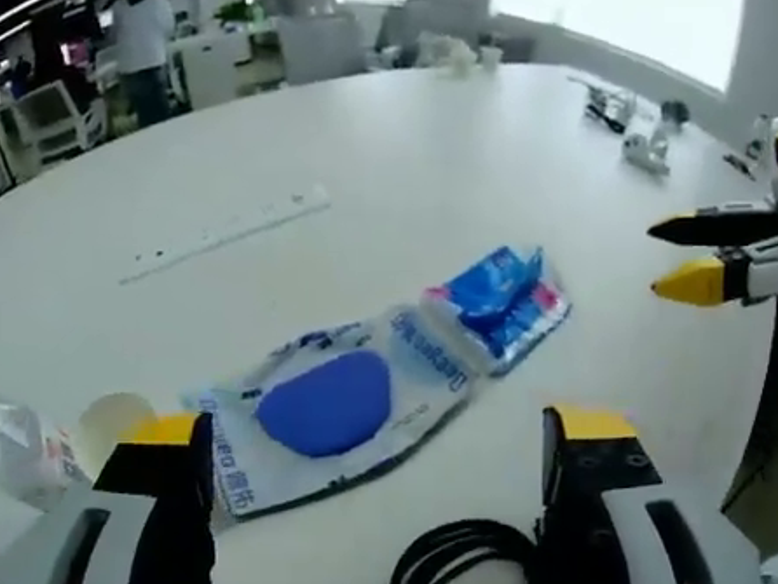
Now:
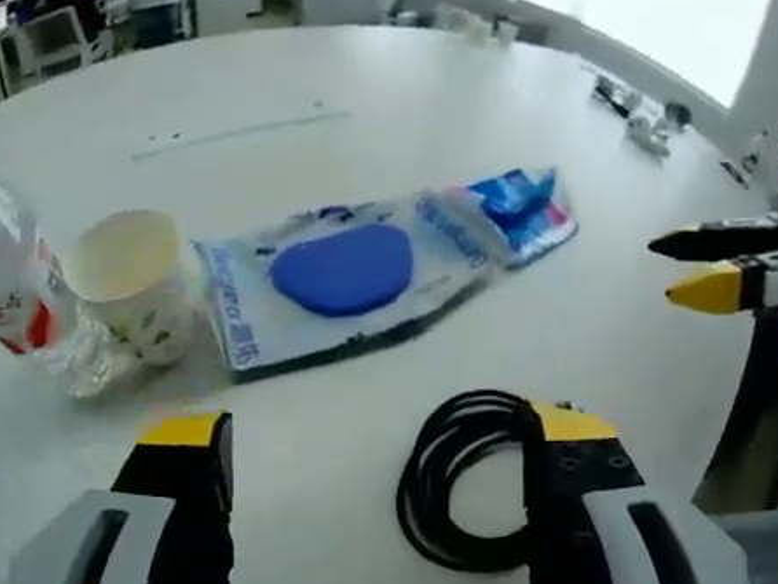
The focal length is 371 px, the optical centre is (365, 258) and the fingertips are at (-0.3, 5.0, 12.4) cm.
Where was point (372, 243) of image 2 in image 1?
[349, 375]
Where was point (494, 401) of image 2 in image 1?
[470, 532]
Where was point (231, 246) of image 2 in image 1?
[217, 394]
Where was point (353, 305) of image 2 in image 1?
[335, 444]
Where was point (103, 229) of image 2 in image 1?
[97, 410]
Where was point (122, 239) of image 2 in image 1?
[115, 419]
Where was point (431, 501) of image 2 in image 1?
out of view
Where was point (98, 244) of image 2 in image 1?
[97, 424]
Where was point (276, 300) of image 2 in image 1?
[265, 444]
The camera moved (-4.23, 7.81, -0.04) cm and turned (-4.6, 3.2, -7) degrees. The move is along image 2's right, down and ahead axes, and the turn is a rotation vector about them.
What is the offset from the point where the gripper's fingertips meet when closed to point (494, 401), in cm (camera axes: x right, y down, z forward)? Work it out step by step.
In image 1: (470, 532)
Lens distortion: too large to triangulate
Estimated depth ≈ 20.3 cm
Right of the camera ≈ 7.8 cm
Down from the camera ≈ 8.7 cm
Offset = (right, down, depth) − fingertips = (7.8, 8.7, 20.3) − (-0.3, 5.0, 12.4) = (8.1, 3.7, 7.9) cm
Would closing now pinch that exact spot? no
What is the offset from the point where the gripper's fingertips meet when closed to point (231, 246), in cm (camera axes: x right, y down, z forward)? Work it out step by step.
In image 1: (217, 394)
Lens distortion: too large to triangulate
Estimated depth ≈ 26.1 cm
Right of the camera ≈ -9.9 cm
Down from the camera ≈ -0.9 cm
Offset = (right, down, depth) − fingertips = (-9.9, -0.9, 26.1) − (-0.3, 5.0, 12.4) = (-9.6, -5.9, 13.7) cm
Would closing now pinch that exact spot? no
